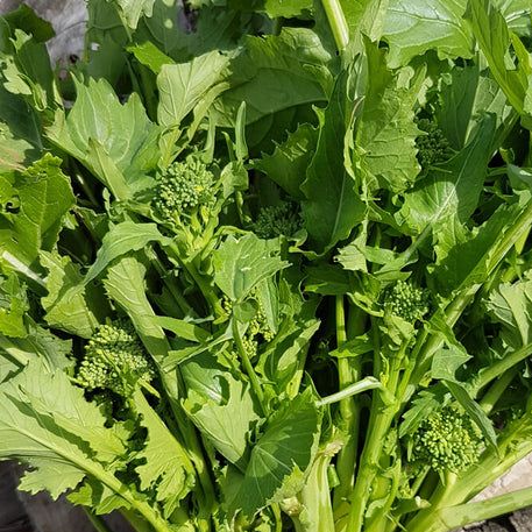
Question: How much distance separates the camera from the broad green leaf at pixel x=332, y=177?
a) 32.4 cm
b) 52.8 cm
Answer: b

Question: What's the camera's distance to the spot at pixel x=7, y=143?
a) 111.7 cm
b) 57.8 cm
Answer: b

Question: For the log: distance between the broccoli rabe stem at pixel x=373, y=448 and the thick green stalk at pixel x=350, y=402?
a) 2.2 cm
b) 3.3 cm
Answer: b

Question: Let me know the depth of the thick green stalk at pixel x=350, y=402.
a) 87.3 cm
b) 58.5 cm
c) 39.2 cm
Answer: b

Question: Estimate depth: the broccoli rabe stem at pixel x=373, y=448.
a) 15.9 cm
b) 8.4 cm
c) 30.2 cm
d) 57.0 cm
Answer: d

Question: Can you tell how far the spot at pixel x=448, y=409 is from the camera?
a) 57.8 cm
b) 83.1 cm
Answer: a

